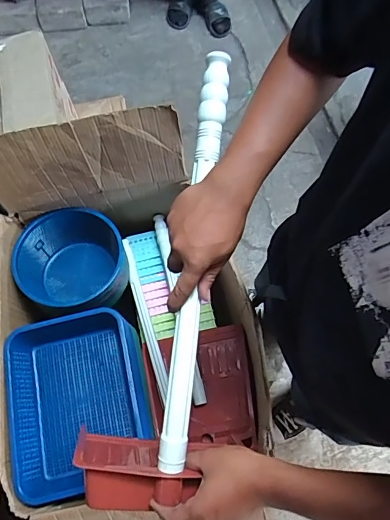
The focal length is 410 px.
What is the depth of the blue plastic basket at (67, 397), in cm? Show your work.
Edges: (77, 313), (77, 497)
True span ≈ 40.8 cm
Apparent span = 497 − 313 = 184 px
Depth = focal length × true span ÷ apparent span = 410 × 40.8 ÷ 184 = 90.9 cm
